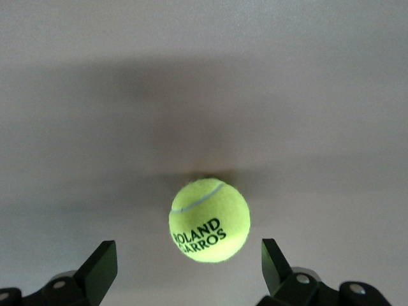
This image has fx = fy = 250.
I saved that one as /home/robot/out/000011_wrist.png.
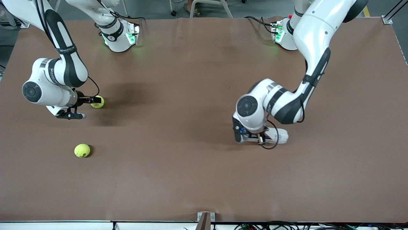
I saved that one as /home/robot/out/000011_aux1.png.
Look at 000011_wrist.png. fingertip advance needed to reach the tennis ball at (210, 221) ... 13 millimeters
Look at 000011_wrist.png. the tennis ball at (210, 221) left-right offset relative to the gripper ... right: 15 millimeters
